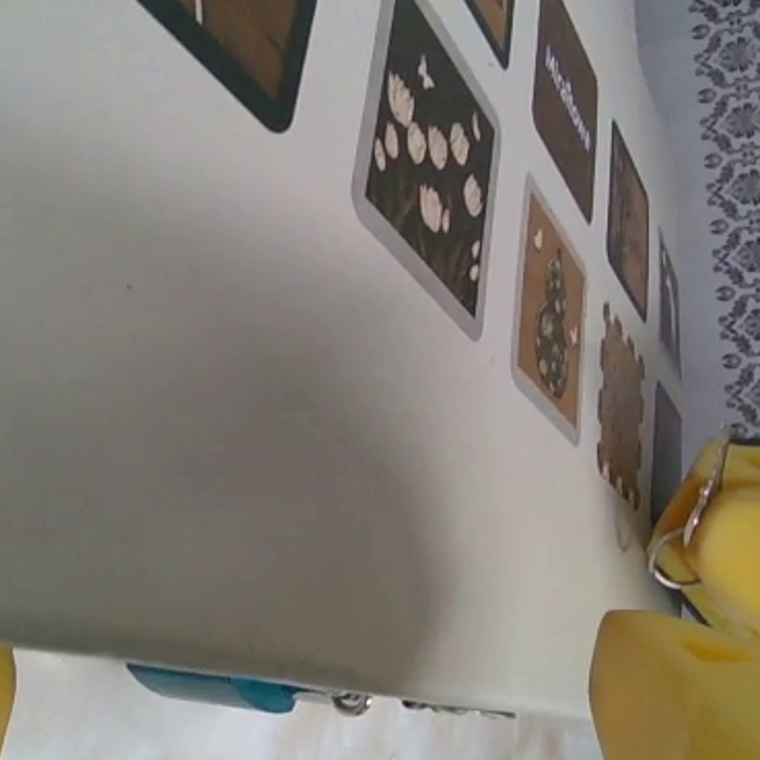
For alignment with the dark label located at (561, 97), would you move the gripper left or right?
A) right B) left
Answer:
A
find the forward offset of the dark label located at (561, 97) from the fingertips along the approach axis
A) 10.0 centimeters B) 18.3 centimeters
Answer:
A
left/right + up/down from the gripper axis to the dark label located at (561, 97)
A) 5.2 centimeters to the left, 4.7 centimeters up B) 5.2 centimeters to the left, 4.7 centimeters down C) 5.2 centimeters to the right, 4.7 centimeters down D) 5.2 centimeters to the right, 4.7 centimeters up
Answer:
D
